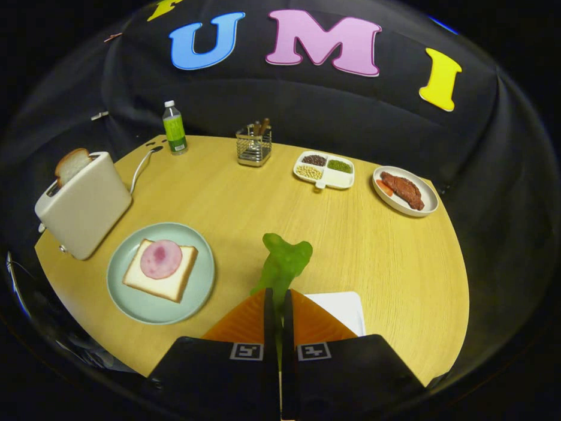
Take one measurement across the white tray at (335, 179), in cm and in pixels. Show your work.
True span: about 16.7 cm
Edges: (294, 164), (354, 178)
Span in the image = sqrt((354 - 294)^2 + (178 - 164)^2) = 62 px
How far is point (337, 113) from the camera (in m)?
0.567
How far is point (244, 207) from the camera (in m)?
0.406
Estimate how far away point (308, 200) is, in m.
0.438
